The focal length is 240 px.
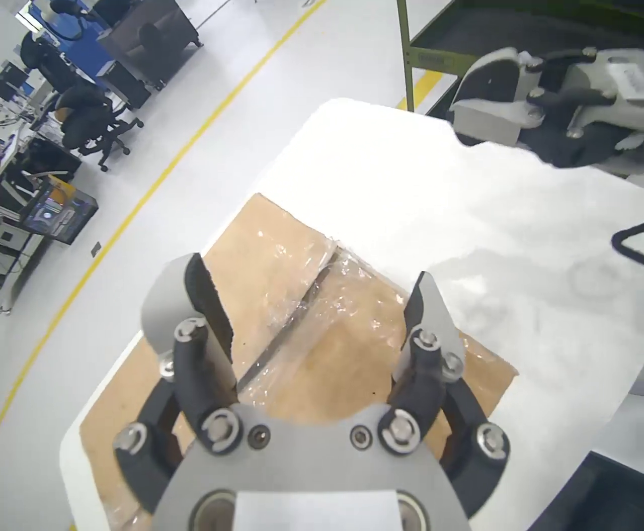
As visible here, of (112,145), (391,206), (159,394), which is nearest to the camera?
(159,394)

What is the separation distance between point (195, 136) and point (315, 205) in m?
2.022

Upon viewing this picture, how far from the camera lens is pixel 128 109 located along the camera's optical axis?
2.703 m

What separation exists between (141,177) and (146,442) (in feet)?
8.383

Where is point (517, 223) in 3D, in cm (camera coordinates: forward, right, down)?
(28.7, 25.3, -5.5)

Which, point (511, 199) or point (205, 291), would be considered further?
point (511, 199)

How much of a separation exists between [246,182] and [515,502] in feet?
5.233

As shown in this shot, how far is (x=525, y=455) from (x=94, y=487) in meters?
0.689

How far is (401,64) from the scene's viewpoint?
132.6cm

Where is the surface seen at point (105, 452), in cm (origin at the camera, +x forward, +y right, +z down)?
(20.9, -19.8, 17.5)

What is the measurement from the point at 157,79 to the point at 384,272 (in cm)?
352.2

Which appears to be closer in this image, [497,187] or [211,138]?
[497,187]

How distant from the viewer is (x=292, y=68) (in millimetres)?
1733

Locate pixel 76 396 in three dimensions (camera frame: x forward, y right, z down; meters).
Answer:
(1.413, -1.514, 0.823)

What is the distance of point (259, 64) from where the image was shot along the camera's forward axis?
6.367ft

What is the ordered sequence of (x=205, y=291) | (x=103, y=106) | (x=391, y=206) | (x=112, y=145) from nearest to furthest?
(x=205, y=291) < (x=391, y=206) < (x=103, y=106) < (x=112, y=145)

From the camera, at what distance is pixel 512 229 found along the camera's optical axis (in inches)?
11.32

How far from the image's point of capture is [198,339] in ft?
0.262

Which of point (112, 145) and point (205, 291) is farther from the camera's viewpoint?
point (112, 145)

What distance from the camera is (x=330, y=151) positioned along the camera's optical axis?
17.48 inches

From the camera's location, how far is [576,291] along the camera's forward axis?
0.243 m

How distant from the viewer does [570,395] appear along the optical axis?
0.218 meters

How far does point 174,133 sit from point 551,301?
2.664m
